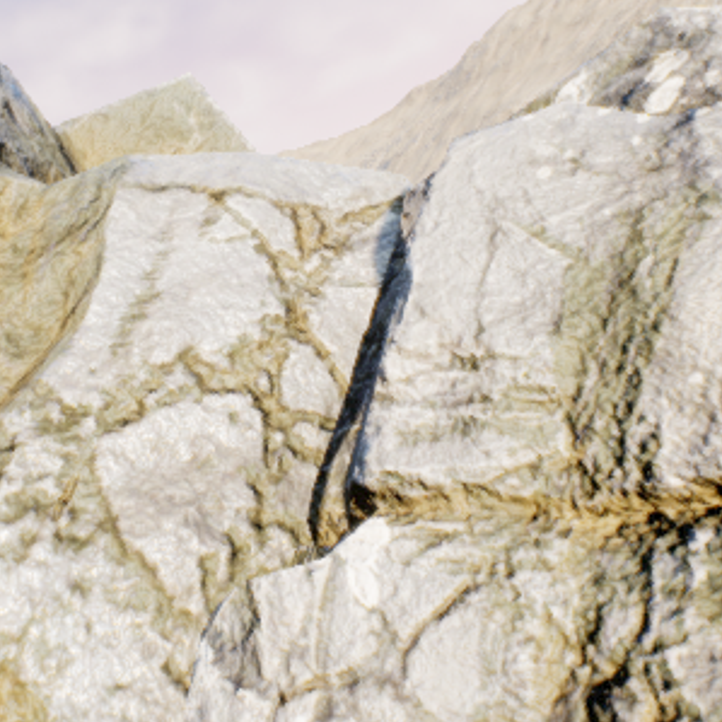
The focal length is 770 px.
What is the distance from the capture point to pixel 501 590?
4.64 m

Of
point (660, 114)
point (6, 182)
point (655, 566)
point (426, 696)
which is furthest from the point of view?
point (6, 182)

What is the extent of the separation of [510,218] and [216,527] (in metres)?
3.30

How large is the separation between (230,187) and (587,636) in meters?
5.66

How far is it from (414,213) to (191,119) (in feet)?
22.5

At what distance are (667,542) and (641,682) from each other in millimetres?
648

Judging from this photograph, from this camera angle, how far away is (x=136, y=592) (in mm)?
5877

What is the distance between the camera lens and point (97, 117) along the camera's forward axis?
13.5m

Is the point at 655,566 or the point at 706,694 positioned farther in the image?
the point at 655,566

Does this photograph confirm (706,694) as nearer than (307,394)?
Yes

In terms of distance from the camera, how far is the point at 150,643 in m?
5.74

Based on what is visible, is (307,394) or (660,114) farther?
(307,394)

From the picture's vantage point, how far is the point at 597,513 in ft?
15.7

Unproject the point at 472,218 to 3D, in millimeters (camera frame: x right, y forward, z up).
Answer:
(794, 5892, 1095)

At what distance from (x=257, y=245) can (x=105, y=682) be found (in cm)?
420

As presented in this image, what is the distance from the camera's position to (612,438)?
473 centimetres

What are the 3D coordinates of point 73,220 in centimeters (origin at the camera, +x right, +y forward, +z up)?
(-316, 798, 153)

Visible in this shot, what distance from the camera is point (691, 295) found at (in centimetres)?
479

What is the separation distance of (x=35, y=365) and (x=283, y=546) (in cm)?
281

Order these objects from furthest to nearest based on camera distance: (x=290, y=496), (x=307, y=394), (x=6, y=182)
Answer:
1. (x=6, y=182)
2. (x=307, y=394)
3. (x=290, y=496)

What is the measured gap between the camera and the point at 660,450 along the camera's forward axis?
446cm

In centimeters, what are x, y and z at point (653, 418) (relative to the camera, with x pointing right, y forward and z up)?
(150, 458, -25)

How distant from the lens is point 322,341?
7.56 meters
